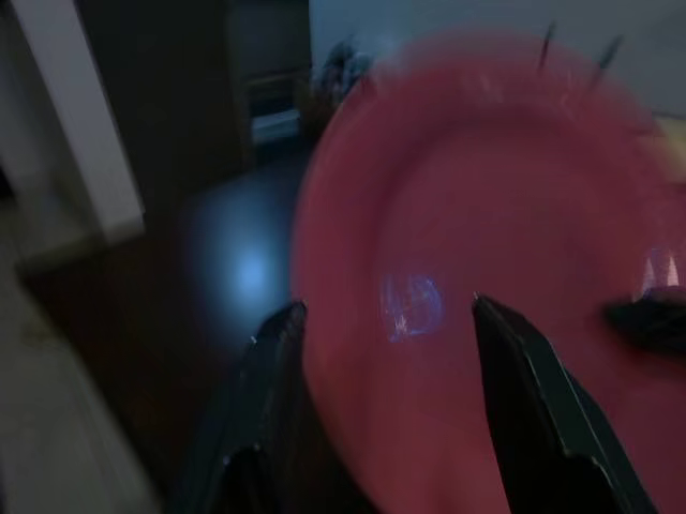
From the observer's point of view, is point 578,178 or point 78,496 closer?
point 578,178

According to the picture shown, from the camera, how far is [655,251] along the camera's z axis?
7.68 inches

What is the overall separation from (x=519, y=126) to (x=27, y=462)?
1095 millimetres

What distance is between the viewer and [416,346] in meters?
0.165

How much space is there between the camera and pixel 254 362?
83 millimetres

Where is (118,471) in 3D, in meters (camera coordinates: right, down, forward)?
(-0.455, 0.421, 0.875)

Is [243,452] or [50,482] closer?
[243,452]

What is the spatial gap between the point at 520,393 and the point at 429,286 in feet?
0.300

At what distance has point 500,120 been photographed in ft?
0.597

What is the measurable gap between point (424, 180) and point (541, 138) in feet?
0.192

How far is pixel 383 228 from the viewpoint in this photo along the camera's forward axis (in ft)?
0.551

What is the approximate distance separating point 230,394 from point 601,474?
59mm

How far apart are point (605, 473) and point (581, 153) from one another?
167mm

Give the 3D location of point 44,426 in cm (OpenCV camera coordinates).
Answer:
(-62.2, 34.3, 90.7)

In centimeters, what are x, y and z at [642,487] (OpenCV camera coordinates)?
(4.1, 3.2, 6.2)

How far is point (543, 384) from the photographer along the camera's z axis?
76 millimetres

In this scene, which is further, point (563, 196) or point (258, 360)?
point (563, 196)

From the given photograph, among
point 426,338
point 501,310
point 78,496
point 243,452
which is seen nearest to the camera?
point 243,452

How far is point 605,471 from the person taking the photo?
2.48 inches

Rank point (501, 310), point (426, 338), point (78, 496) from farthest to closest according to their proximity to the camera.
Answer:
point (78, 496)
point (426, 338)
point (501, 310)

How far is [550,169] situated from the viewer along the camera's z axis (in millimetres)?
194

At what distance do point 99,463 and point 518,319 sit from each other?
3.369 feet

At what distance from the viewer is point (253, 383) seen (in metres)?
0.078
